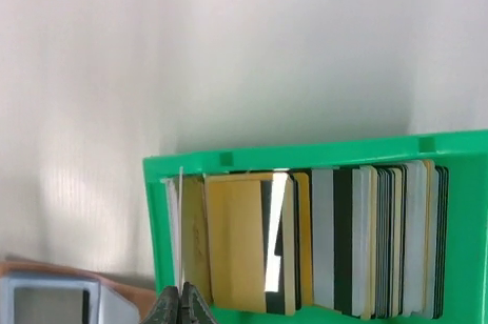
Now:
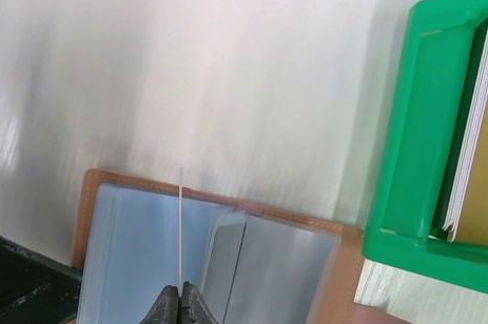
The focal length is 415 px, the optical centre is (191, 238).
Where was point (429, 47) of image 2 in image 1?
[157, 191]
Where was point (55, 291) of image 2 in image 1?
moved
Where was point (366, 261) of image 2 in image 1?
out of view
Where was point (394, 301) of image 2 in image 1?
out of view
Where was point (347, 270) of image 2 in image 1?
out of view
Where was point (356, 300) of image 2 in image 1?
out of view
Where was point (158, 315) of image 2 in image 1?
on the gripper
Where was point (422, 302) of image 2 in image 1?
out of view
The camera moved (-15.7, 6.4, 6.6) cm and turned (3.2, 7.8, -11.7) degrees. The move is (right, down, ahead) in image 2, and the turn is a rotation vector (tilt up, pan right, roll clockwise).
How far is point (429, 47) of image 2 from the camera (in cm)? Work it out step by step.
Same point in image 1: (157, 191)
Lens distortion: small
Without the rotation = (157, 191) rotated by (-3.2, -7.8, 11.7) degrees = (108, 202)
Disparity in x = 108 - 429 = -321 px
Pixels from centre = 108 - 191 = -83 px
Depth = (focal length · move right - pixels from centre · move ahead) / disparity = (415 · (-15.7) - (-83) · 6.6) / (-321) = (-6515.5 - (-547.8)) / (-321) = -5967.7 / (-321) = 18.6 cm
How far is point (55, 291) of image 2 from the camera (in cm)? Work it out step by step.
Same point in image 1: it moved, so can't triangulate
Depth by eye ≈ 20.6 cm
